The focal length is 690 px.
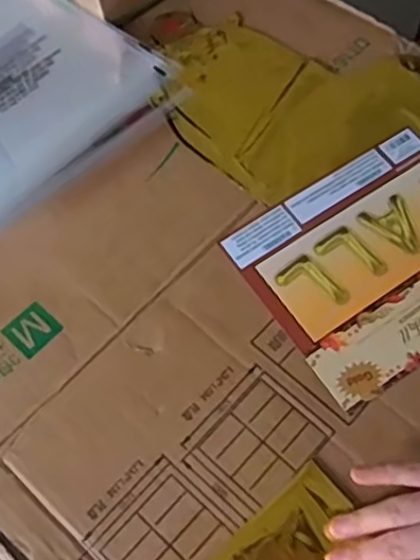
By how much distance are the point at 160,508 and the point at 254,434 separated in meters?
0.078

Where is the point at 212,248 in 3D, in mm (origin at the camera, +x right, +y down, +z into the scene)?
(2, -24, 534)

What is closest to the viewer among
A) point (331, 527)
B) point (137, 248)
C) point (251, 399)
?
point (331, 527)

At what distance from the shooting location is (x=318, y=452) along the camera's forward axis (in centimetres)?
46.3

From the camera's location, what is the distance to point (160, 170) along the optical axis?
1.875ft

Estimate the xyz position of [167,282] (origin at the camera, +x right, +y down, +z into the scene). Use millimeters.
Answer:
(-32, 2, 524)

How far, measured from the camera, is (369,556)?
0.414 meters

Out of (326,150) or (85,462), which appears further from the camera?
(326,150)

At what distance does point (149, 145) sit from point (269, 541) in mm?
325

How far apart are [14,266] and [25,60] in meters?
0.198

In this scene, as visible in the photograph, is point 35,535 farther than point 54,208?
No

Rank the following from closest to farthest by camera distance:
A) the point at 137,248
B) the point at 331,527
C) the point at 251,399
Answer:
the point at 331,527 < the point at 251,399 < the point at 137,248

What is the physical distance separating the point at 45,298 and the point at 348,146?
0.900 ft

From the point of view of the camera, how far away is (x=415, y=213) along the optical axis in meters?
0.537

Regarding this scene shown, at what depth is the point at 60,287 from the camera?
1.732 ft

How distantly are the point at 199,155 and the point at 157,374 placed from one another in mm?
191

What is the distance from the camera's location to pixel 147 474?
0.464m

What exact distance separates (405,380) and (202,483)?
0.158 metres

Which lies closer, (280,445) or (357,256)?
(280,445)

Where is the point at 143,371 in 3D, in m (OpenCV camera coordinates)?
(-0.047, 0.065, 0.493)

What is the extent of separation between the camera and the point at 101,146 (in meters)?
0.586

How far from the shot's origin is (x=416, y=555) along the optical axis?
15.72 inches

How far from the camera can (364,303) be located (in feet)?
1.653
